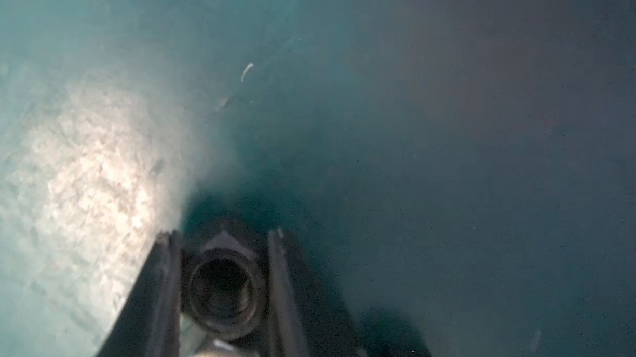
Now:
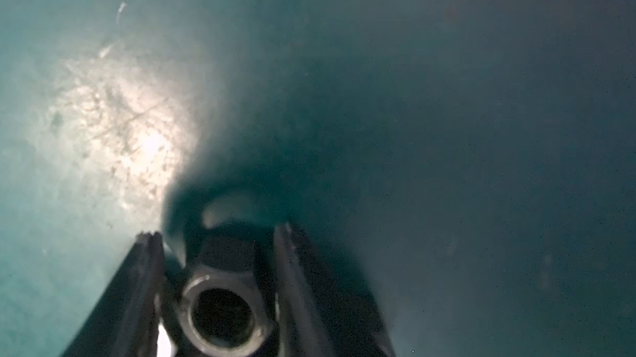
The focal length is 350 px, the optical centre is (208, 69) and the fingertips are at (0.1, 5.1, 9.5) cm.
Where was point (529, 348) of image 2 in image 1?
out of view
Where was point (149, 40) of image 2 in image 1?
[267, 105]
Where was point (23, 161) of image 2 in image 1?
[111, 204]
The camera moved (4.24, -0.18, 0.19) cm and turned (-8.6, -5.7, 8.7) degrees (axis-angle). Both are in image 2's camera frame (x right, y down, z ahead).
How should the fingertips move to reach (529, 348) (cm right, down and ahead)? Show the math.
Same point in image 1: out of view, so can't triangulate
Depth ≈ 8.8 cm
Right of the camera ≈ 8.1 cm
Down from the camera ≈ 6.6 cm
Offset = (right, down, depth) − fingertips = (8.1, 6.6, 8.8) − (0.1, 5.1, 9.5) = (8.0, 1.5, -0.7) cm
Between the fingers? no
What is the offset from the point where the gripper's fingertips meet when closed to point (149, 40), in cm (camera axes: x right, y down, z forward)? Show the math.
Same point in image 1: (267, 105)
Lens distortion: small
With the camera's turn undone = (267, 105) rotated by (8.6, 5.7, -8.7) degrees = (304, 40)
Parallax in x = 304 − 149 = 155 px
Pixels from centre = 304 − 208 = 96 px
Depth = (focal length × move right − pixels from centre × move ahead) / parallax = (350 × 4.24 − 96 × 0.19) / 155 = (1484 − 18.24) / 155 = 1465.76 / 155 = 9.5 cm
Right of the camera = (x − centre x) × depth / focal length = (149 − 208) × 9.5 / 350 = -1.6 cm
Down from the camera = (y − centre y) × depth / focal length = (40 − 69) × 9.5 / 350 = -0.8 cm
Offset = (right, down, depth) − fingertips = (-1.6, -0.8, 9.5) − (0.1, 5.1, 9.5) = (-1.7, -5.9, 0.0) cm
Between the fingers? no
